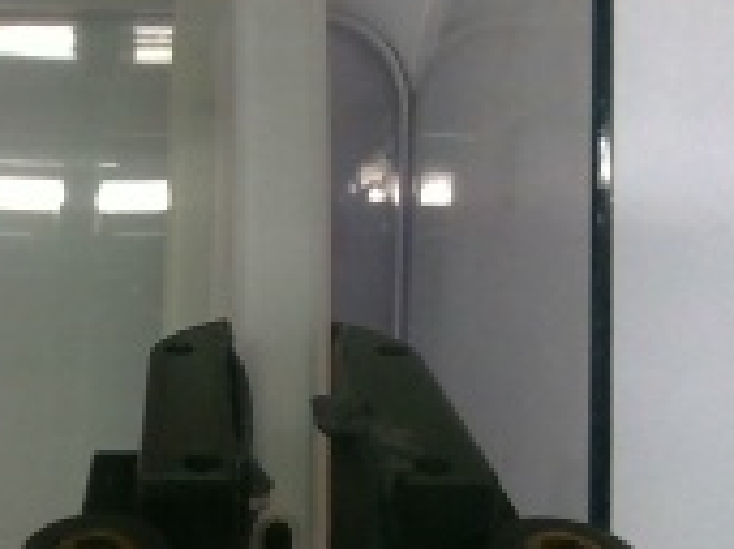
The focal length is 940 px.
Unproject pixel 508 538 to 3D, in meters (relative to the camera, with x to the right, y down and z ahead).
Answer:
(0.011, 0.021, 0.076)

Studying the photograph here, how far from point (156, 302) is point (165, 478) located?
102mm

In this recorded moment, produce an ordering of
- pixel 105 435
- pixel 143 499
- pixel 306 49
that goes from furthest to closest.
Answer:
pixel 105 435 > pixel 306 49 > pixel 143 499

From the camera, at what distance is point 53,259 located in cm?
17.2

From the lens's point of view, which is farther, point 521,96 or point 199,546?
point 521,96

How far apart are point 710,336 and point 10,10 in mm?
147

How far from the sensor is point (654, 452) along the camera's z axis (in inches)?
6.97

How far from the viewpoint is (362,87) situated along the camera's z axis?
0.185 m

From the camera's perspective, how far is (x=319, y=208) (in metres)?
0.097

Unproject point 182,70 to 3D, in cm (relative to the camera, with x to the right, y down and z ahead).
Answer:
(-3.7, -4.0, 18.3)

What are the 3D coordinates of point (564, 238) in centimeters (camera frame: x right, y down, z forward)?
(3.5, -0.6, 18.3)

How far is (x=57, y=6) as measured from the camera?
0.183m

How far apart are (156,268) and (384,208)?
0.044 meters

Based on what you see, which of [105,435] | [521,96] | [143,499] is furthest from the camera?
[521,96]

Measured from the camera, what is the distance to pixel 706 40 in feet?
0.640

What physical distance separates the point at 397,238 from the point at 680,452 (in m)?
0.063

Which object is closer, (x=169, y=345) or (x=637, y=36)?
(x=169, y=345)

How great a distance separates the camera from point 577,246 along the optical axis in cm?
18.3

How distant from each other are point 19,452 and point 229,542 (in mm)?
103

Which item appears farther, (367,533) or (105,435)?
(105,435)

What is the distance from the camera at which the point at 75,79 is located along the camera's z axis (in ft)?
0.592

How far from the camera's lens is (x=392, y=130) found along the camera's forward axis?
184 mm

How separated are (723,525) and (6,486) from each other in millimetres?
129
